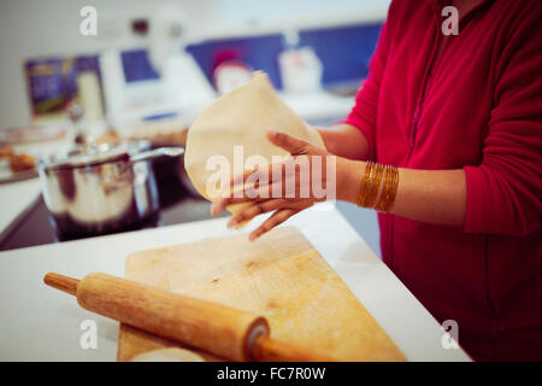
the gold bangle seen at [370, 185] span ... 6.2 cm
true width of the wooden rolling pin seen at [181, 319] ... 5.0 cm
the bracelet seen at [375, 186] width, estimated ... 5.8 cm
